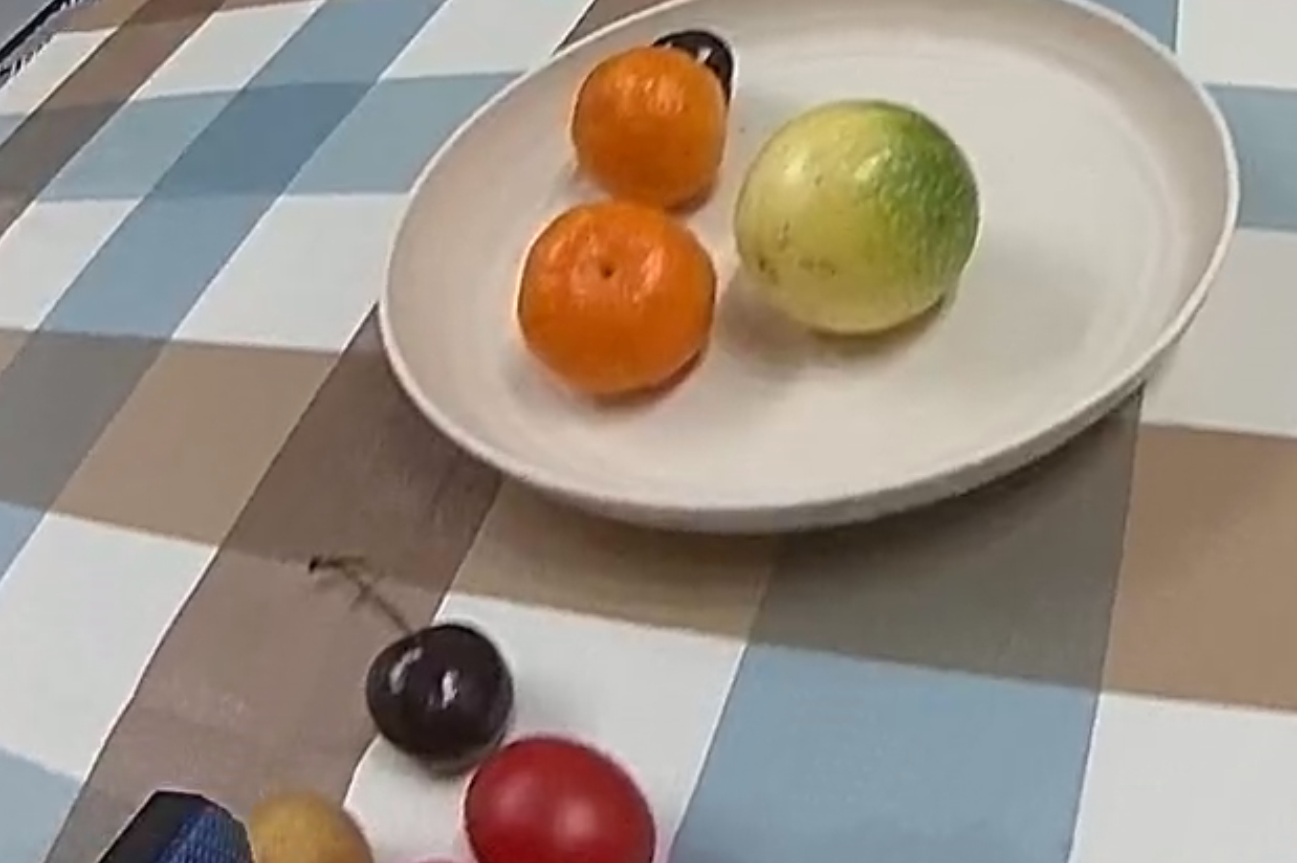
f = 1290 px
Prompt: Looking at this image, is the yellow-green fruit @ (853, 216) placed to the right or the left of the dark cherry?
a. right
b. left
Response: a

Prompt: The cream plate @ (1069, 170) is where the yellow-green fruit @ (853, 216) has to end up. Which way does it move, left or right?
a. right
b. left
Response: a

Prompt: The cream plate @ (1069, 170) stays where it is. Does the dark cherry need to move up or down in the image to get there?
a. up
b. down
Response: a

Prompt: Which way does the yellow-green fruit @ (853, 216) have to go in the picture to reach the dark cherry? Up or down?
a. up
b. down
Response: b

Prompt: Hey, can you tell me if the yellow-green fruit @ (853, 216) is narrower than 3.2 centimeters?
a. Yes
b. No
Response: b

